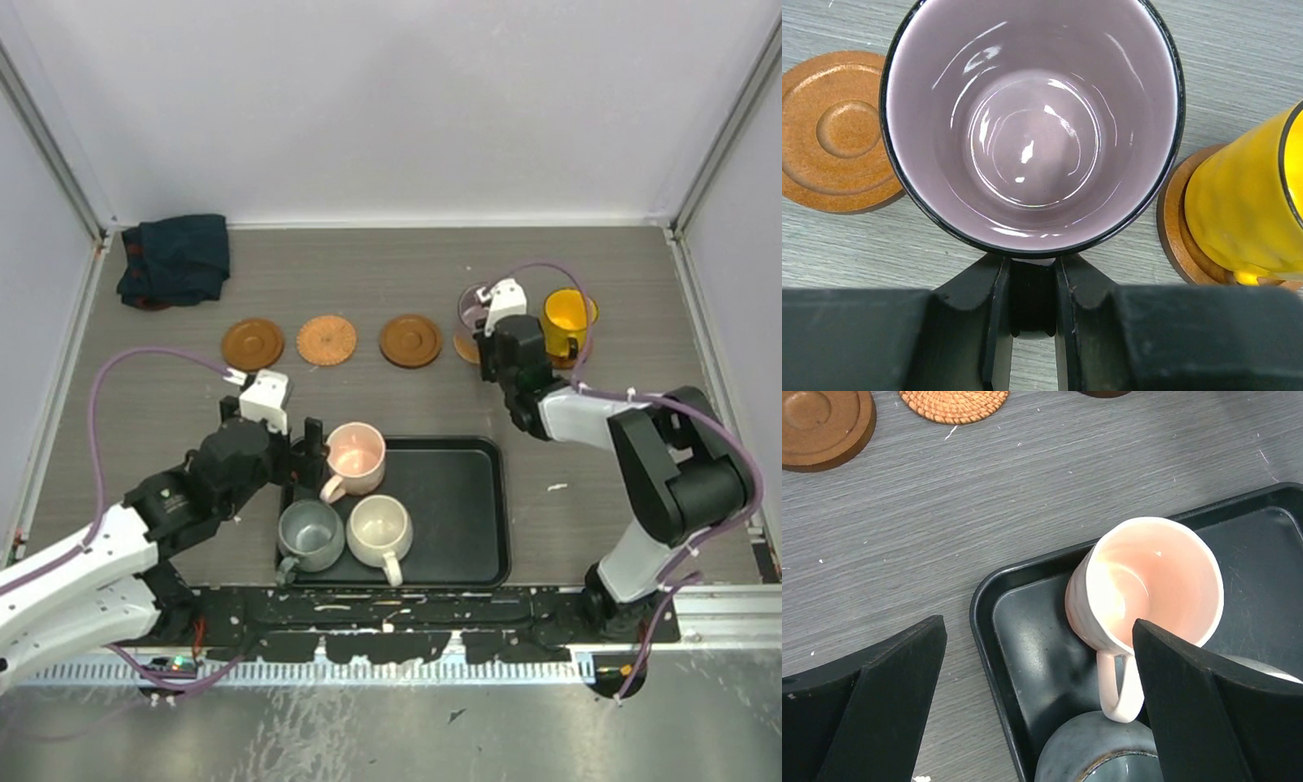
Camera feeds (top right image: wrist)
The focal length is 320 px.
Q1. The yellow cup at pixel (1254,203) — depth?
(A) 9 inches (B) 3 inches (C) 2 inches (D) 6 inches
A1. D

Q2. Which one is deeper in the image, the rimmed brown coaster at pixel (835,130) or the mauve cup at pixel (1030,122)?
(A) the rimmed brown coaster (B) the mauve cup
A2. A

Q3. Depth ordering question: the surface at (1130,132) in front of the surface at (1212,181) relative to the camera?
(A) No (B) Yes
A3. B

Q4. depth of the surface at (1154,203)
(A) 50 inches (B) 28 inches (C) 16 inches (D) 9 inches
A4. D

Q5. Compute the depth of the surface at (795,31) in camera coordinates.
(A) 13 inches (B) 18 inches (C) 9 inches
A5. C

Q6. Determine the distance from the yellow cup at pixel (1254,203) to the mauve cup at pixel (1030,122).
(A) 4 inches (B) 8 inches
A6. A

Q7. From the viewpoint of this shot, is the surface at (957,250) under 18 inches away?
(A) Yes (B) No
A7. A

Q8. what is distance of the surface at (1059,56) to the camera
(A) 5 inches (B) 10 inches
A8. A

